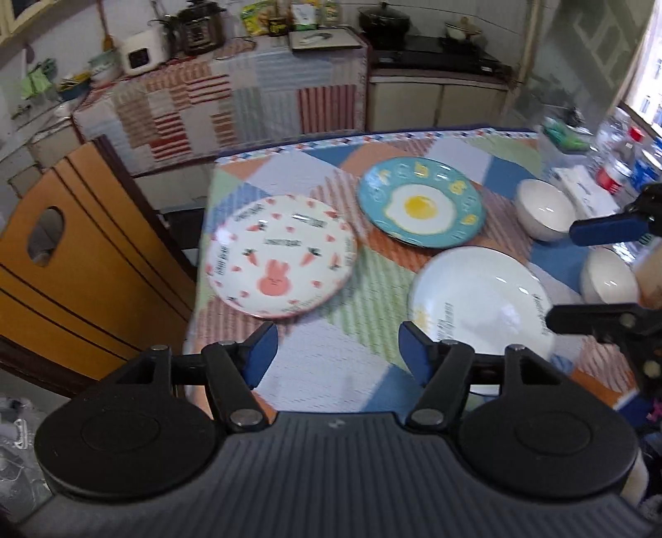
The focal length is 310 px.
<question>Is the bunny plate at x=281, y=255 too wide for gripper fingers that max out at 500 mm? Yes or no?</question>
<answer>no</answer>
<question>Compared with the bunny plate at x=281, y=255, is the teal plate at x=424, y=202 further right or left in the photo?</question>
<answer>right</answer>
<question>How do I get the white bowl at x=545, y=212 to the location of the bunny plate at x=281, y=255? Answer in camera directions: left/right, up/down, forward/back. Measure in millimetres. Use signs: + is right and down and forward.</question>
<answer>(-433, 74, -15)</answer>
